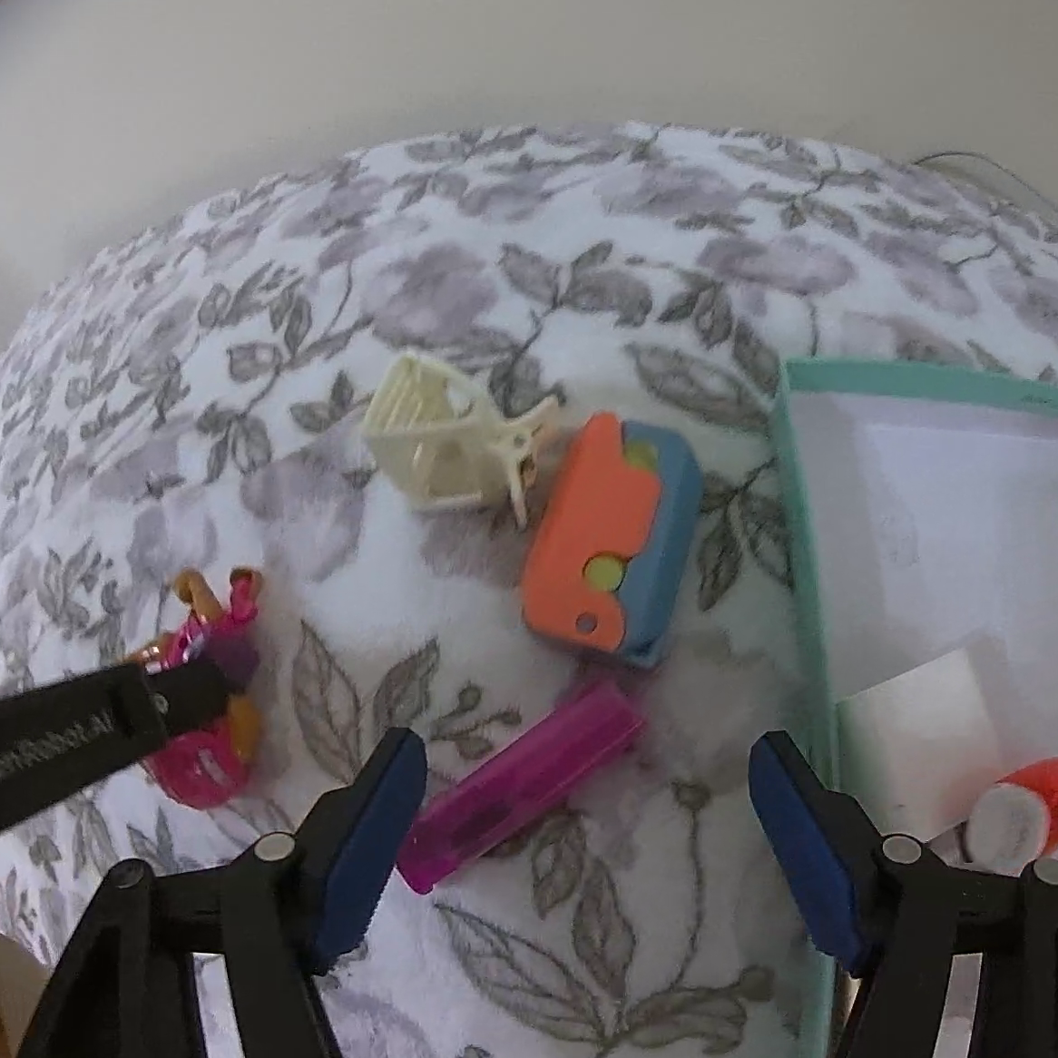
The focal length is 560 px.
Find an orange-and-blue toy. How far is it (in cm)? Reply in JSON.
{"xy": [615, 534], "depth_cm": 15.1}
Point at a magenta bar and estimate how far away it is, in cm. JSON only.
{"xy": [524, 780], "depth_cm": 14.1}
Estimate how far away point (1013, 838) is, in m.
0.085
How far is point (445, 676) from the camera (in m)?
0.163
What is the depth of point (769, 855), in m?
0.135
